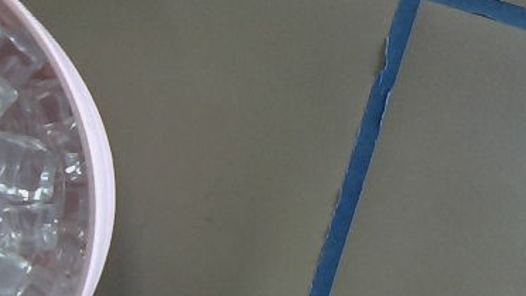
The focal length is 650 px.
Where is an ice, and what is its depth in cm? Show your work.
Position in the image: (20, 166)
Edge pixels: (16, 199), (28, 138)
Apparent size = sqrt((28 - 16)^2 + (199 - 138)^2) = 62 px
Actual size ≈ 2.5 cm
Distance = focal length * actual size / apparent size = 650 * 2.5 / 62 = 26.2 cm
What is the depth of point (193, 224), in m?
0.32
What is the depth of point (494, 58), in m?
0.32
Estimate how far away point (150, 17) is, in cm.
31.6
